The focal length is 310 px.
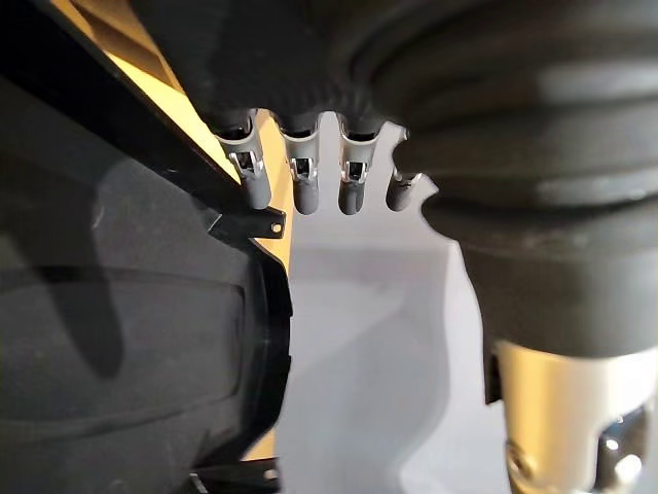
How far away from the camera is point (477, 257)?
56 mm

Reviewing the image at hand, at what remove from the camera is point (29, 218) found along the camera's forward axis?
0.084 m

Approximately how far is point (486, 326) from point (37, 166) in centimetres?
12.1

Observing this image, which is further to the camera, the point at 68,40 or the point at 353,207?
the point at 353,207

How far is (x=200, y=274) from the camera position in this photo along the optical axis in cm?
16.8

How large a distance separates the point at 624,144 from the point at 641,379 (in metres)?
0.033

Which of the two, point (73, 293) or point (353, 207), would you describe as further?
point (353, 207)

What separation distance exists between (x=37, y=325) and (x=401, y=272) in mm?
633

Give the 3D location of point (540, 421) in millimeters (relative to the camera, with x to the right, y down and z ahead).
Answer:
(33, 27, 51)

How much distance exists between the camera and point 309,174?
0.138 metres

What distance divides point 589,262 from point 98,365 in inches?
5.60

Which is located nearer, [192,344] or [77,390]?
[77,390]

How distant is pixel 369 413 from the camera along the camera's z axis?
0.635 meters

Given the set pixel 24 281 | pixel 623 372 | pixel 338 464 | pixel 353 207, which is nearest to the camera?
pixel 623 372

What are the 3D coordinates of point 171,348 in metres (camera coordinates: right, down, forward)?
(-0.080, 0.043, 0.148)

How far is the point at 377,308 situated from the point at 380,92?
62.9 centimetres

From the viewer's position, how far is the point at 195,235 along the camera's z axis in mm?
157

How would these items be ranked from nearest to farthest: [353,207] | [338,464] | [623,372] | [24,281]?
[623,372], [24,281], [353,207], [338,464]

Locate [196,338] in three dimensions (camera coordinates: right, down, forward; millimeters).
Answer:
(-77, 44, 167)

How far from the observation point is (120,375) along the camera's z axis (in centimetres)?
11.9

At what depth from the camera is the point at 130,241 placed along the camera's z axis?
0.120 metres

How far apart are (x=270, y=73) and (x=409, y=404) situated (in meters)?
0.685

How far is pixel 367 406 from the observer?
0.637 meters
